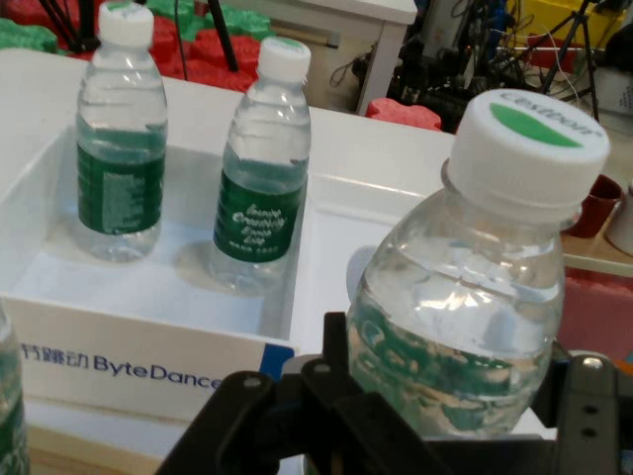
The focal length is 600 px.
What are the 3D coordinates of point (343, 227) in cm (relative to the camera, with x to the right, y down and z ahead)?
(2.0, -0.8, 44.1)

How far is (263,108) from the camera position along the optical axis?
0.39m

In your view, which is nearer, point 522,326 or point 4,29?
point 522,326

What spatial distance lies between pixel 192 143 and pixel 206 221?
155mm

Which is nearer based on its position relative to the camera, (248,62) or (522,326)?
(522,326)

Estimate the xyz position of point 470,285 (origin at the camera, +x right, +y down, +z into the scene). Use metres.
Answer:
(0.036, 0.011, 0.142)

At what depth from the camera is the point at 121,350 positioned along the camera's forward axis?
1.102 ft

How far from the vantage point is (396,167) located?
0.69 metres

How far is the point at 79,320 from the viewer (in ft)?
1.06

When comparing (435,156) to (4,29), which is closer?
(435,156)

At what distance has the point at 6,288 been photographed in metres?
0.41

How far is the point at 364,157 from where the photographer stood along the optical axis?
699mm

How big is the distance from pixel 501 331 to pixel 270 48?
279 millimetres

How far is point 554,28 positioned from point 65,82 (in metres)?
2.44

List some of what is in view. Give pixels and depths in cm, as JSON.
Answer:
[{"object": "held bottle", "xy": [466, 287], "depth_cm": 14.2}]

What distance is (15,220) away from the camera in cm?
40.2

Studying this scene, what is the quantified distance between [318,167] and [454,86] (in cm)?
175.2

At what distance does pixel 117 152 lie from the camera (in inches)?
15.89
